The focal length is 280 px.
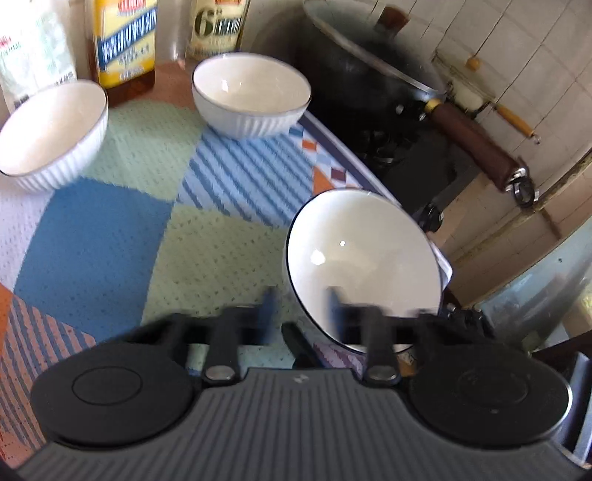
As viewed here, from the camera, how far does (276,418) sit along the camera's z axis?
0.147 feet

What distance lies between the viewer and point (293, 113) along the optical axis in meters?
0.23

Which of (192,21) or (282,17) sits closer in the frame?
(192,21)

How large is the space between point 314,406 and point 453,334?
5.2cm

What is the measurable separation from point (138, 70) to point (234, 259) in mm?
239

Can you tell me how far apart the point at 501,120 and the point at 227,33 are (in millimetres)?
873

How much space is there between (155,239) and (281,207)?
11.2cm

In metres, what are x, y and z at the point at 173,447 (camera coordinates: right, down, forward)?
(-0.023, 0.041, 0.035)

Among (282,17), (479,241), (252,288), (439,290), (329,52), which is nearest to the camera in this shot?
(439,290)

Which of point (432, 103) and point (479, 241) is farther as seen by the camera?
point (479, 241)

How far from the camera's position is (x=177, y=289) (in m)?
0.18

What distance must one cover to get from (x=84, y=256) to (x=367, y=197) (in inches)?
8.72

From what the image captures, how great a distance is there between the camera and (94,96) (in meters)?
0.17

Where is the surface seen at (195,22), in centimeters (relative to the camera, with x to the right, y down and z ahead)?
(-11.9, -23.8, 23.7)

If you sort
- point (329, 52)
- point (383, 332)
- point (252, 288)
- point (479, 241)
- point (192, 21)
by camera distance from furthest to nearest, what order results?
point (479, 241) > point (329, 52) > point (192, 21) > point (252, 288) > point (383, 332)

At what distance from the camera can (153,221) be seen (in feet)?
0.65

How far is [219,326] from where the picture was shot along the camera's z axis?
0.270 feet

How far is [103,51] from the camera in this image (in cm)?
17.7

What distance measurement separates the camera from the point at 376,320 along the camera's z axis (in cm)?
8.4

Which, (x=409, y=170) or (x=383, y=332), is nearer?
(x=383, y=332)

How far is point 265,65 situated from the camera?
26.8 cm

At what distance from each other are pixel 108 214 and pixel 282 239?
0.15 metres

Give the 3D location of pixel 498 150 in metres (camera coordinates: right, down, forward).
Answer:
(0.181, -0.070, 0.194)
